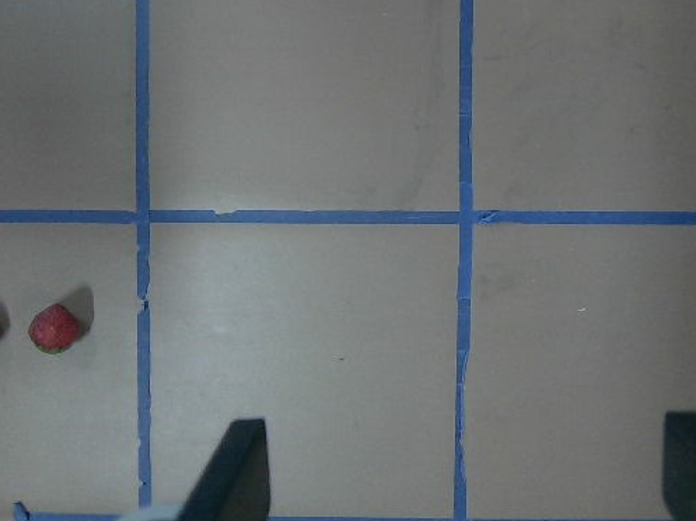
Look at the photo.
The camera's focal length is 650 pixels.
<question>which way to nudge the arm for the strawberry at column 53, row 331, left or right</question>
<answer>I'm going with left.</answer>
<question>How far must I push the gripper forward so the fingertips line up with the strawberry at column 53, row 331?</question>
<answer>About 0.299 m.</answer>
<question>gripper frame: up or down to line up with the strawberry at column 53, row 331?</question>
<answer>Shift down.</answer>
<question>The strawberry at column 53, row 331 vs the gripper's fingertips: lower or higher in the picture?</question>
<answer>In the picture, the strawberry at column 53, row 331 appears higher than the gripper's fingertips.</answer>
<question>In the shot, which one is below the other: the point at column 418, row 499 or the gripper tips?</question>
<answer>The point at column 418, row 499 appears below the gripper tips in the shot.</answer>
